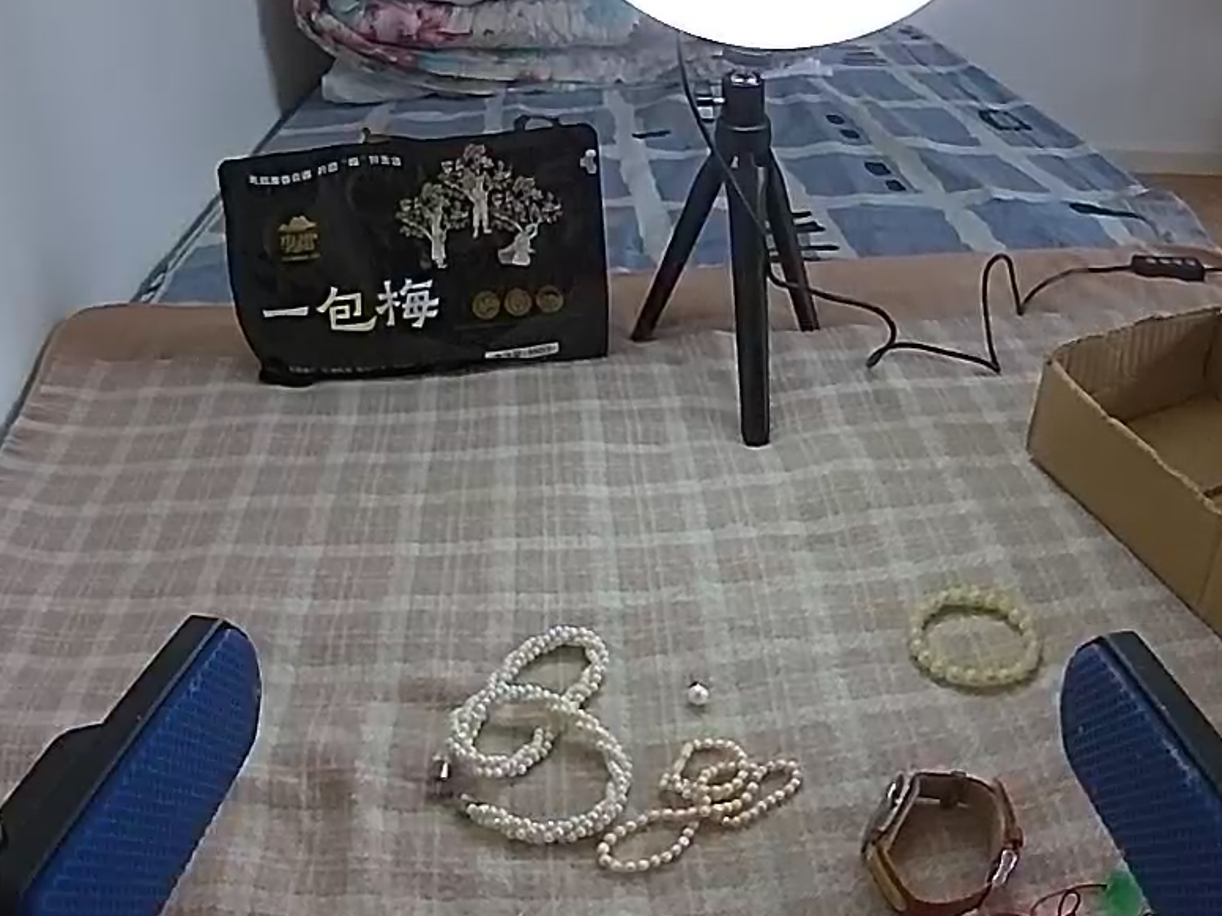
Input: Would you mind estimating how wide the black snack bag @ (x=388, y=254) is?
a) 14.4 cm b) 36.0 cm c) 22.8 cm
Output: a
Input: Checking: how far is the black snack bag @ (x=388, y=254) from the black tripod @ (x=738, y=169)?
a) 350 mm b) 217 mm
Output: b
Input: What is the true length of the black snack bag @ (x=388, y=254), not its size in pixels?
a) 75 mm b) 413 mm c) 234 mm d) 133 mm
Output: c
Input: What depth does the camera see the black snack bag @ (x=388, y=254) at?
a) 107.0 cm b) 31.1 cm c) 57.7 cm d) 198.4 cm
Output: c
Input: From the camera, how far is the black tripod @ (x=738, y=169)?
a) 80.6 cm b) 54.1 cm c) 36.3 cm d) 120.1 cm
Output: b
